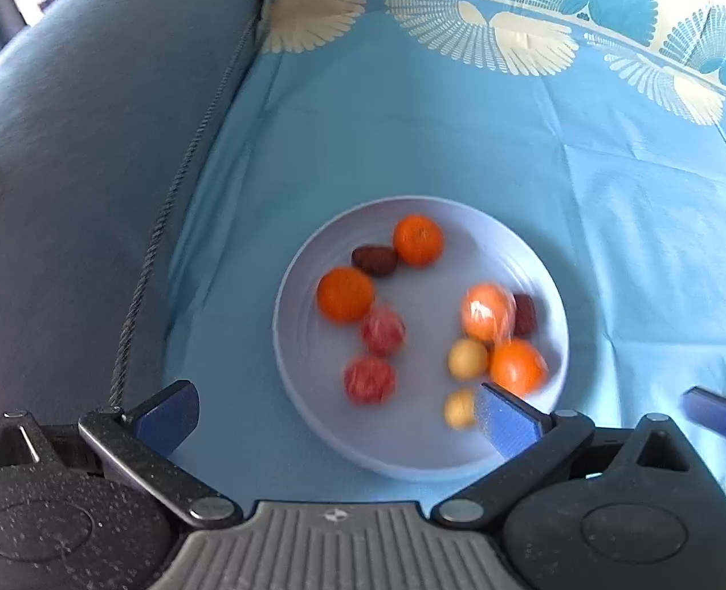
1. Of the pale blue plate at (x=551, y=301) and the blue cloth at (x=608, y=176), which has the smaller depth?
pale blue plate
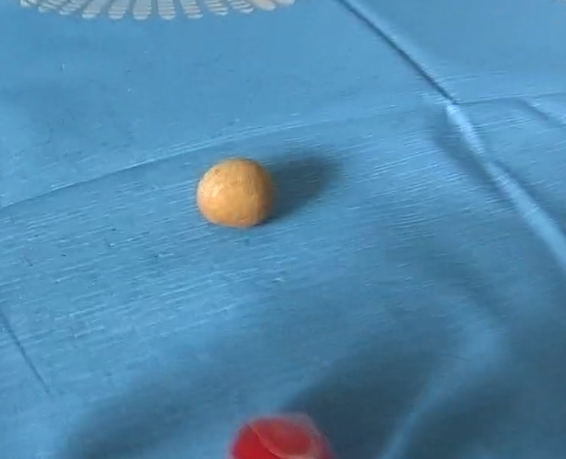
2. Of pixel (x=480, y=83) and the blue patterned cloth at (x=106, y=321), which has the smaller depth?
blue patterned cloth at (x=106, y=321)
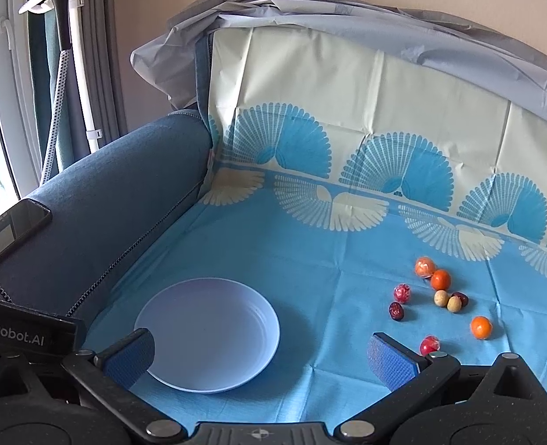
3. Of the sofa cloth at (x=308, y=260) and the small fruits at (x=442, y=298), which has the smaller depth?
small fruits
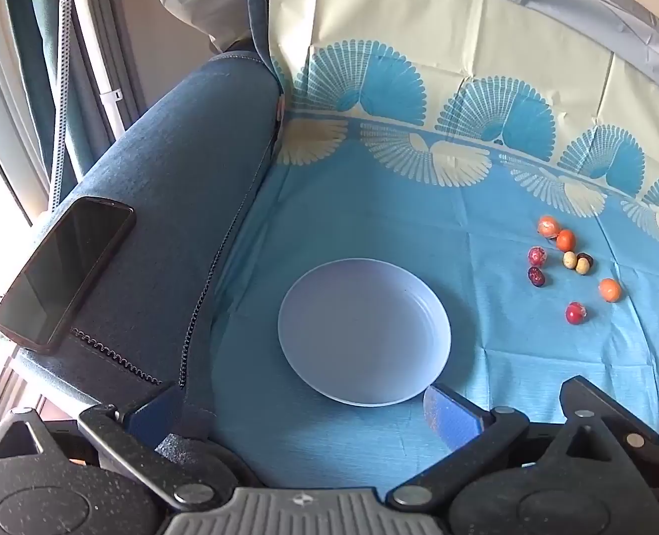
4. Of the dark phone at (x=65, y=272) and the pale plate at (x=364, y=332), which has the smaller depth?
dark phone
